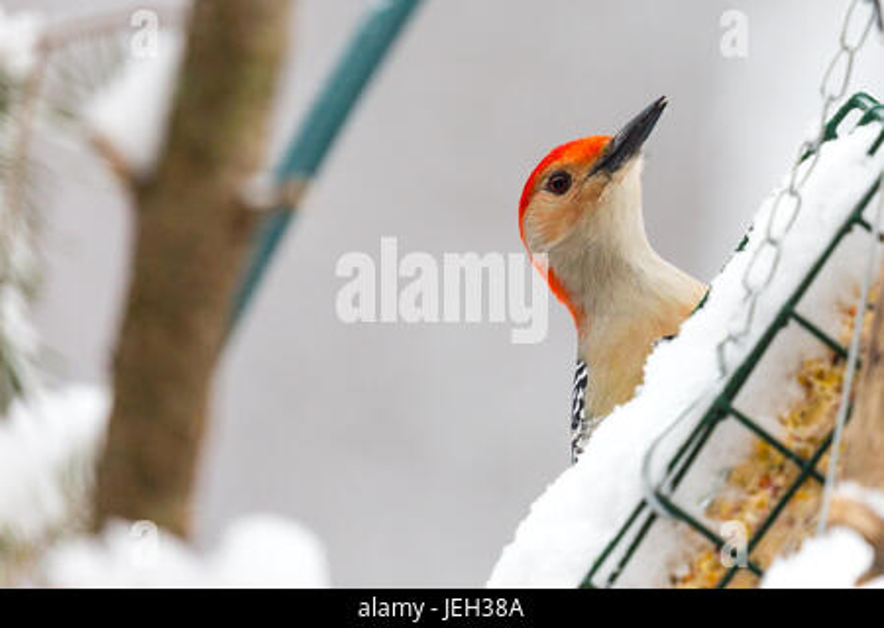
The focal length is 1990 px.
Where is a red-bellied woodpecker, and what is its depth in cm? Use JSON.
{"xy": [606, 263], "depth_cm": 53.1}
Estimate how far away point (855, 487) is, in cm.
37.6
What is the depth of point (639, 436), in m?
0.399
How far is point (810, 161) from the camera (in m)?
0.420
